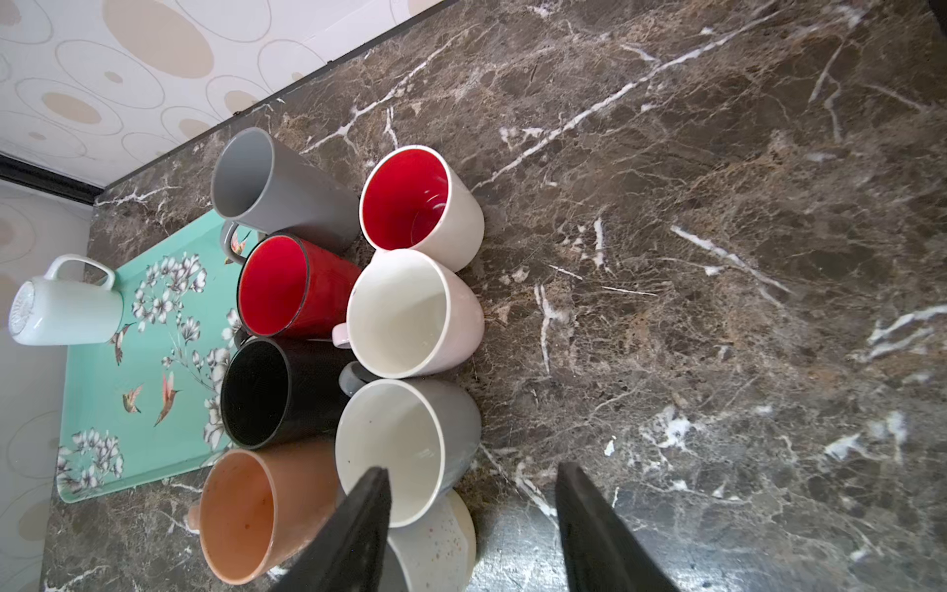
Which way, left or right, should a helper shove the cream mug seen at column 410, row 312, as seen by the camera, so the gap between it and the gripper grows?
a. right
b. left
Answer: b. left
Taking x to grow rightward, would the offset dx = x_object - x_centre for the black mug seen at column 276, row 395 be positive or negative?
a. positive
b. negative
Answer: b. negative
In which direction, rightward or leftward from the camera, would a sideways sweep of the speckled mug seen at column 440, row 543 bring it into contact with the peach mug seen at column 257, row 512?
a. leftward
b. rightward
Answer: a. leftward
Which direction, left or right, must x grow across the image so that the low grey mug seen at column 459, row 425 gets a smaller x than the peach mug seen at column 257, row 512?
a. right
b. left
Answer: b. left
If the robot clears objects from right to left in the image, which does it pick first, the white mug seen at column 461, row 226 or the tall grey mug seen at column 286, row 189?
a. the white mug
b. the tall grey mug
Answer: a. the white mug
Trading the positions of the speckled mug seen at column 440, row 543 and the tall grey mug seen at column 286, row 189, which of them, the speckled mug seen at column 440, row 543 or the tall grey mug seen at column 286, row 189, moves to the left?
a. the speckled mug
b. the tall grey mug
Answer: a. the speckled mug
